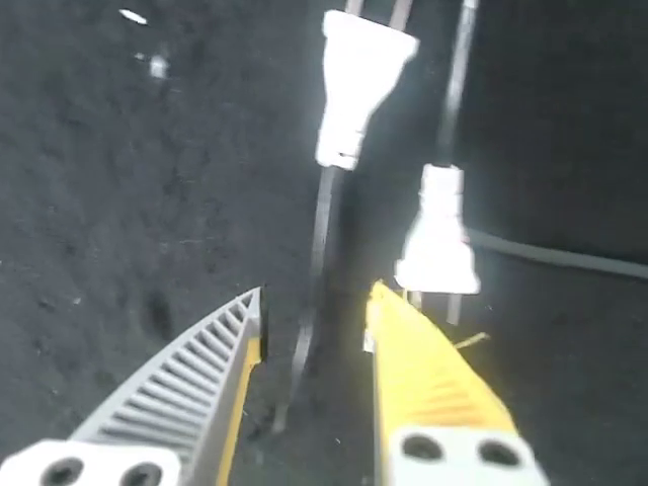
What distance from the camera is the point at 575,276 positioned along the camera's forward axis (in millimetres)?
146

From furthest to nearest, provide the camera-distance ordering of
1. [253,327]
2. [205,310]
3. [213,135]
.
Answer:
[205,310], [213,135], [253,327]

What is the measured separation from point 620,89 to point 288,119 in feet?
0.30

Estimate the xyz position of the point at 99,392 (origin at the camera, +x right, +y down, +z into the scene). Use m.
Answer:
(-0.080, 0.059, 0.174)

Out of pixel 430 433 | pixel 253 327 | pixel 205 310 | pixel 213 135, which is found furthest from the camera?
pixel 205 310

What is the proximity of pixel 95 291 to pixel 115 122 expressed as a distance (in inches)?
2.30

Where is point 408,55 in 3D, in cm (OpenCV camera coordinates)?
(2.6, -4.9, 12.4)

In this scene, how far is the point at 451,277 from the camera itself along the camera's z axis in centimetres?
13.3

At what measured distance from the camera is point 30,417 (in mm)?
178

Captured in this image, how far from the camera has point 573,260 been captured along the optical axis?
0.14m

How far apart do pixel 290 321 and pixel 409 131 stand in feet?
0.24

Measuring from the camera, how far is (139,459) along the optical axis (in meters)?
0.07

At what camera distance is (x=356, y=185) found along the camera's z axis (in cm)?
13.9

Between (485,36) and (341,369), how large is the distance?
11.3 cm

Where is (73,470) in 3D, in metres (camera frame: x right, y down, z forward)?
(-0.036, 0.035, 0.069)

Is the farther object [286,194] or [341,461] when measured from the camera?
[341,461]

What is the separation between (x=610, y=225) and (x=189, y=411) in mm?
131

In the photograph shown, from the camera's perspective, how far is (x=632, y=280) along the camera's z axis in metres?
0.15

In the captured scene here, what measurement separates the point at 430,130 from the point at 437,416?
8.1 cm

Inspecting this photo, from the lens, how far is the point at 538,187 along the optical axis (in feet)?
0.45

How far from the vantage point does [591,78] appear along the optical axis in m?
0.13

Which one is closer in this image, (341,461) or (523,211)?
(523,211)

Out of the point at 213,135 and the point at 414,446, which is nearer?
the point at 414,446
